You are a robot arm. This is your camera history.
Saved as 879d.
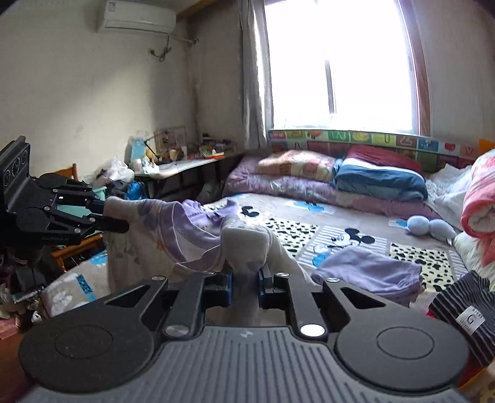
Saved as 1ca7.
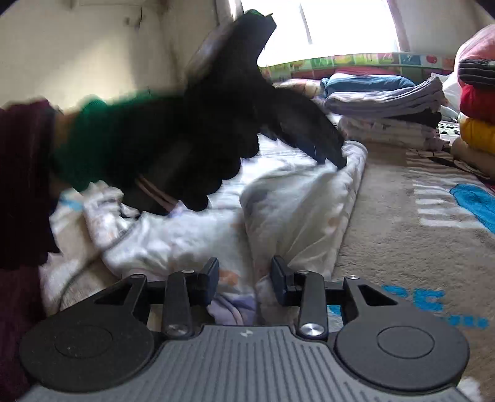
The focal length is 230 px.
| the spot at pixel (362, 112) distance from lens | 0.4 m |
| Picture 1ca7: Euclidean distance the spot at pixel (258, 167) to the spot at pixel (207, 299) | 0.3 m |
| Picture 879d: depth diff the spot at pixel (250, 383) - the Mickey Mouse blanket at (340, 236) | -0.9 m |
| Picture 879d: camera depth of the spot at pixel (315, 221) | 1.1 m |
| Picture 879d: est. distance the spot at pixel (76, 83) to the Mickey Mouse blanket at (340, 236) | 2.2 m |
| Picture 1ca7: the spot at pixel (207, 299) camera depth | 0.1 m |
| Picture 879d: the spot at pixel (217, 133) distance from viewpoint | 2.3 m |
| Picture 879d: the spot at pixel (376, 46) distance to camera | 1.2 m |
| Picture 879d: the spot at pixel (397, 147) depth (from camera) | 1.3 m |
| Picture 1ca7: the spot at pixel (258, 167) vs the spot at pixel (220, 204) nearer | the spot at pixel (220, 204) |
